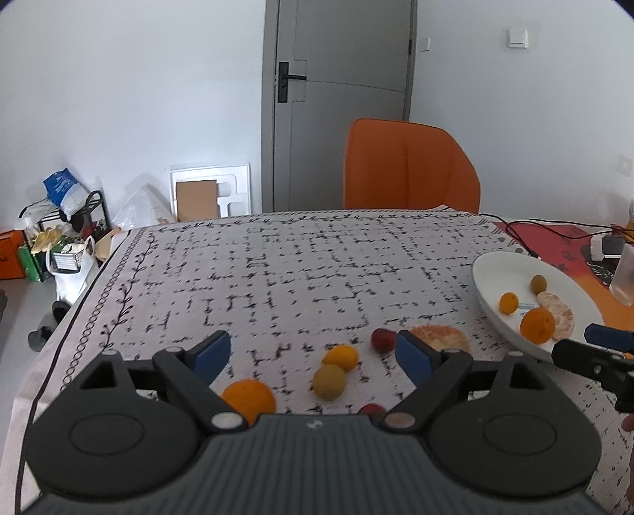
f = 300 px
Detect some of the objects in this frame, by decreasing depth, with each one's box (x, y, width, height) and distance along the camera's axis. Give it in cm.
1. brown cardboard piece: [176, 180, 43, 41], 158.0 cm
2. white plastic bag: [112, 186, 64, 45], 136.8 cm
3. white plastic bag: [45, 236, 53, 69], 119.8 cm
4. orange chair: [344, 119, 136, 95], 76.4 cm
5. white plate: [472, 251, 131, 111], 34.1 cm
6. orange fruit: [499, 292, 20, 23], 28.8 cm
7. dark red round fruit: [371, 328, 26, 27], 25.2 cm
8. orange fruit: [520, 307, 36, 38], 24.8 cm
9. orange fruit: [322, 344, 37, 28], 23.3 cm
10. orange fruit: [221, 379, 55, 46], 18.3 cm

